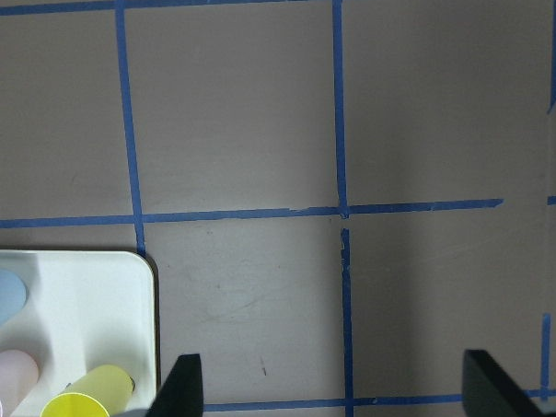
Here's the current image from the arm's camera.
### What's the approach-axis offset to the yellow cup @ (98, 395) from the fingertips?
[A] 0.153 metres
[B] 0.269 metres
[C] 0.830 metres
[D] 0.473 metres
B

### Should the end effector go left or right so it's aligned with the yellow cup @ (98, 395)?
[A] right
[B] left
B

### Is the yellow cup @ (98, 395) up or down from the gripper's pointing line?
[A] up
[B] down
B

